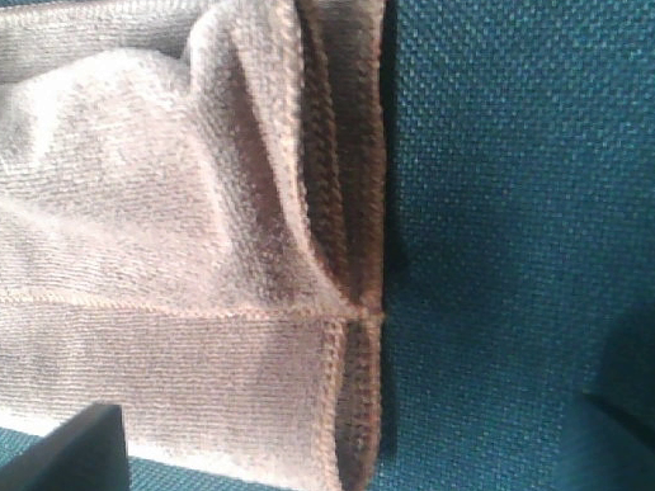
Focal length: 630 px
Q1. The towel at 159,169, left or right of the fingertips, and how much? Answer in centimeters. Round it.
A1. left 4 cm

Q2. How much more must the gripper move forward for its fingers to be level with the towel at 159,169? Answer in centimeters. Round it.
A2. approximately 3 cm

